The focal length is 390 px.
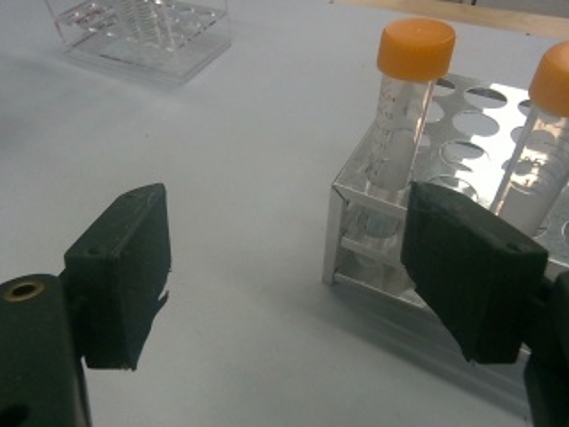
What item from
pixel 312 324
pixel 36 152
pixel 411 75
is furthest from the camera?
pixel 36 152

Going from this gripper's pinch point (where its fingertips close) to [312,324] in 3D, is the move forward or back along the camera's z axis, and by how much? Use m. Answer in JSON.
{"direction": "forward", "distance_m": 0.079}

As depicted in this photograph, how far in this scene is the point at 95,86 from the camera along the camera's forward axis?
1.111 ft

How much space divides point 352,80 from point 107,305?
0.311 metres

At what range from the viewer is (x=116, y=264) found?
0.222ft

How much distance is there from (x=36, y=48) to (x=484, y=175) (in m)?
0.442

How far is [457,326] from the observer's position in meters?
0.083

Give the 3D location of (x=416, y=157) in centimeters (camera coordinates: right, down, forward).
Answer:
(5.4, -2.3, 16.1)

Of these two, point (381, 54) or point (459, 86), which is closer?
point (381, 54)

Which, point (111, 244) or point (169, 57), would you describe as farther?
point (169, 57)

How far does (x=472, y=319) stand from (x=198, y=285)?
0.153 m

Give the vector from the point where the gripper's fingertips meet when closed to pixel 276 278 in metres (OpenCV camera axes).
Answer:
(-0.006, 0.028, 0.096)

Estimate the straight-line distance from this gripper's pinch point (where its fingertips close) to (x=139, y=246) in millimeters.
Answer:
47

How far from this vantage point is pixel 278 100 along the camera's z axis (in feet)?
1.045

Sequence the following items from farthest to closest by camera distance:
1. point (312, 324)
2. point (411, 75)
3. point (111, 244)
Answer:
point (312, 324) > point (411, 75) > point (111, 244)

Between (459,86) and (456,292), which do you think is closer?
(456,292)

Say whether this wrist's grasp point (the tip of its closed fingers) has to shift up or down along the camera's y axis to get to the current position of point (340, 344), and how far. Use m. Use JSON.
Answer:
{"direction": "down", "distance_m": 0.056}

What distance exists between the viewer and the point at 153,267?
0.086 metres

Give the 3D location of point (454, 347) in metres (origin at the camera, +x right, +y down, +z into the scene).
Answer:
(0.079, 0.063, 0.185)

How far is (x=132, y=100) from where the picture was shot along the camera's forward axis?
12.69 inches

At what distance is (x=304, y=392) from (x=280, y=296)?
49 millimetres

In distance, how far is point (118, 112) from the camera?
12.24 inches

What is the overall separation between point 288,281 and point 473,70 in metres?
0.264

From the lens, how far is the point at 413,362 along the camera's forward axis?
0.593 ft

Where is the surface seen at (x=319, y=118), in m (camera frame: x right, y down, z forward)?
(0.026, -0.074, 0.302)

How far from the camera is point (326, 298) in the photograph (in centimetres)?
20.2

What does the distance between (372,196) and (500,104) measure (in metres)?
0.093
